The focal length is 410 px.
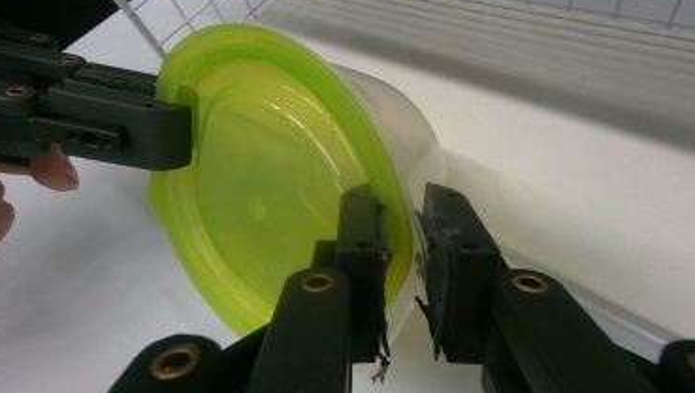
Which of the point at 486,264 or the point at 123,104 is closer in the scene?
the point at 486,264

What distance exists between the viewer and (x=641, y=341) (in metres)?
0.148

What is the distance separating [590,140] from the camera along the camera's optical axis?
186 mm

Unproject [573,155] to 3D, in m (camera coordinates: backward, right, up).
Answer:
(-0.184, 0.104, 0.019)

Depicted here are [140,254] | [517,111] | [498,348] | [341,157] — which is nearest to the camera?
[498,348]

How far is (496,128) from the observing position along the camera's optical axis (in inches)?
8.04

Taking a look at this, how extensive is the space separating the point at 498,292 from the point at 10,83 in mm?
178

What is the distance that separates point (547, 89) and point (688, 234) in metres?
0.094

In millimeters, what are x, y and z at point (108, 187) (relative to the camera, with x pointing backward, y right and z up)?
(-285, -165, 6)

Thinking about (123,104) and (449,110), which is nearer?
(123,104)

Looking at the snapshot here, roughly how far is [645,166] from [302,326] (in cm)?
17.8

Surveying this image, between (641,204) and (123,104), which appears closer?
(123,104)

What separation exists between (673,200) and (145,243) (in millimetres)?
268

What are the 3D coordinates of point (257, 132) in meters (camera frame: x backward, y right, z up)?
(-0.132, -0.029, 0.020)

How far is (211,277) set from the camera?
0.162 m

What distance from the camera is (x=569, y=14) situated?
0.769ft

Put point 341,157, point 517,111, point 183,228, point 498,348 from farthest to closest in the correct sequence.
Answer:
point 517,111
point 183,228
point 341,157
point 498,348

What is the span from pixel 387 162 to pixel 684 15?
0.702 ft

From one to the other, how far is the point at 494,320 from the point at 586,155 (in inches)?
5.64

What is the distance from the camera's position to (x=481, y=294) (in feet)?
0.249

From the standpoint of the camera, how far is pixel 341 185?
12.1 cm

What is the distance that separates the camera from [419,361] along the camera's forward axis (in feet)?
0.552

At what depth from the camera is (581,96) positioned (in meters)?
0.200
